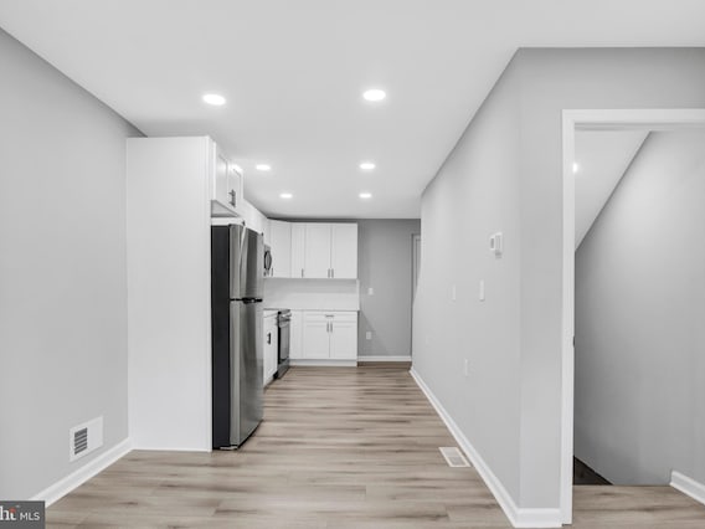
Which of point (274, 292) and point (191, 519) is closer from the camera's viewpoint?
point (191, 519)

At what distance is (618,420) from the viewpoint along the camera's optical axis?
3513mm

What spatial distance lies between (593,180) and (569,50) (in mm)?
1430

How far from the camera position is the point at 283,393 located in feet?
17.9

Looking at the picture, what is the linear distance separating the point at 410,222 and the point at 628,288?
16.1 ft

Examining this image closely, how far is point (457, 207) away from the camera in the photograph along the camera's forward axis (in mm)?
3911

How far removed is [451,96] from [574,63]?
2.57 ft

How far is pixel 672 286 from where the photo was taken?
115 inches

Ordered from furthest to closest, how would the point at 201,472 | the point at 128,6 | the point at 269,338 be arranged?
the point at 269,338, the point at 201,472, the point at 128,6

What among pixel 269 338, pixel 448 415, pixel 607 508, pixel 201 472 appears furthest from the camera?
pixel 269 338

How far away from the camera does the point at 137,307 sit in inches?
137

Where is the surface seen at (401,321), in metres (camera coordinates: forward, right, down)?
(8.02, 0.85, 0.98)

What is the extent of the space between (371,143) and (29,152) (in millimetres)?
2424

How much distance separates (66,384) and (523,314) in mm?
2599

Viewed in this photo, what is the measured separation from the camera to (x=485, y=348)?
9.77 feet

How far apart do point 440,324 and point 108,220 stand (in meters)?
3.10

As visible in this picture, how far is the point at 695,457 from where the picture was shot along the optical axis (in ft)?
8.73

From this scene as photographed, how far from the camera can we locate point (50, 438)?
8.55ft

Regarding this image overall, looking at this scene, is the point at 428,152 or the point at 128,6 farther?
the point at 428,152

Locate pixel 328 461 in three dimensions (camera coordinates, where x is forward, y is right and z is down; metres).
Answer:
(3.26, -0.17, 1.38)

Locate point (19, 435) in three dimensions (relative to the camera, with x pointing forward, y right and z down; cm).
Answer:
(237, -169, 87)

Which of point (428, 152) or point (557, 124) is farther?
point (428, 152)

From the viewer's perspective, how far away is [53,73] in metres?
2.67
